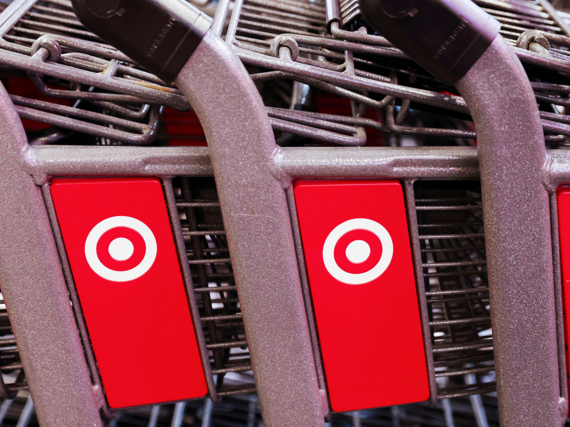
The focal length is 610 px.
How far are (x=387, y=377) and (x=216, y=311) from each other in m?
0.35

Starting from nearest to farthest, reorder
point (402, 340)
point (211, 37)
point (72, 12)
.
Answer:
point (211, 37) < point (402, 340) < point (72, 12)

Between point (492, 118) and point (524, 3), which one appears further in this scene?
point (524, 3)

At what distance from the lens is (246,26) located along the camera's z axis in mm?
1121

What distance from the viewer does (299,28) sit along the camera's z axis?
1.14m

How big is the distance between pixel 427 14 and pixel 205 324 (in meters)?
0.63

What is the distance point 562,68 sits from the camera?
91 cm

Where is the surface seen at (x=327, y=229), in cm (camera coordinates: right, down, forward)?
(6, 2, 86)

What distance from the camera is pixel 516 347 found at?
34.6 inches

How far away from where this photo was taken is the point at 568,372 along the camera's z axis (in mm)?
932

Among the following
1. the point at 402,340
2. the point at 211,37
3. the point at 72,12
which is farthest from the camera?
the point at 72,12

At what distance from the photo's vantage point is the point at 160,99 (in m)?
0.86

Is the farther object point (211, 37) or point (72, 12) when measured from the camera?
point (72, 12)

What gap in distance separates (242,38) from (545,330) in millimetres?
641

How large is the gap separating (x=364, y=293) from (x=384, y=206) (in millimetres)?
134

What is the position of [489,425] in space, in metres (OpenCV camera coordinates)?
(0.50, 0.52, 1.53)

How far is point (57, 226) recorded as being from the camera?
85 centimetres

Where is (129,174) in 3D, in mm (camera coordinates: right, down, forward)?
(-216, -54, 836)

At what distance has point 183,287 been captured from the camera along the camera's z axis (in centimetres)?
90

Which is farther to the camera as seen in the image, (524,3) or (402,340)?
(524,3)

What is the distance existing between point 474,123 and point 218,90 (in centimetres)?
33

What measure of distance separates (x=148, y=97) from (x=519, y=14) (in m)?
0.82

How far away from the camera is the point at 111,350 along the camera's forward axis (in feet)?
3.02
